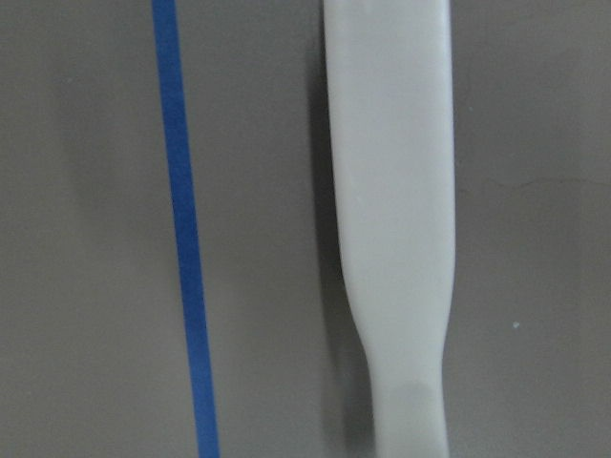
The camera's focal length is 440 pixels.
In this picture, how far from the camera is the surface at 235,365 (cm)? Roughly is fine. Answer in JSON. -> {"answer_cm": 21}
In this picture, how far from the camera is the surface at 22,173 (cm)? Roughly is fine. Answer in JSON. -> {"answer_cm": 19}
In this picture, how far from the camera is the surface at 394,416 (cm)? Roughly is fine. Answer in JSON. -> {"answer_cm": 15}
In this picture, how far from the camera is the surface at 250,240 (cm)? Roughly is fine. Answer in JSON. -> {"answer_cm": 20}
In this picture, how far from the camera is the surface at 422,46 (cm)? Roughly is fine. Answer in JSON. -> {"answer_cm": 14}
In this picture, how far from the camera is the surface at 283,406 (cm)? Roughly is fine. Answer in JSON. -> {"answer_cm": 21}
